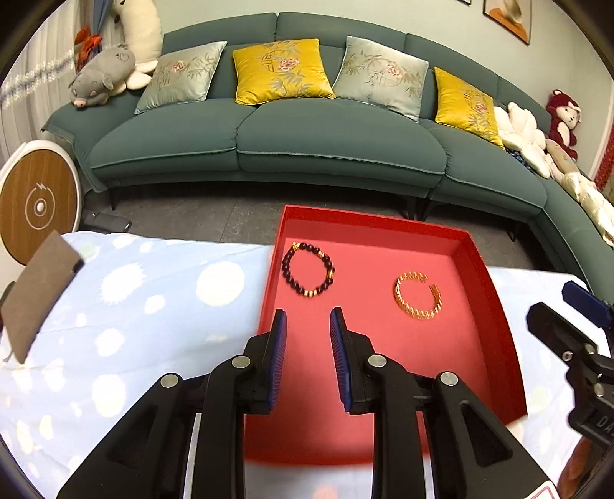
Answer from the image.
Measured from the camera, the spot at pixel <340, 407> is 0.168 m away.
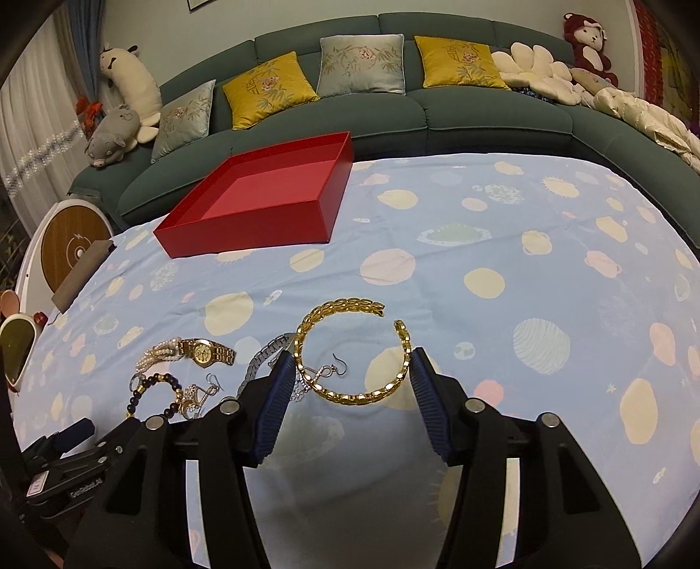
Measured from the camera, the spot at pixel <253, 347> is 0.197 m away.
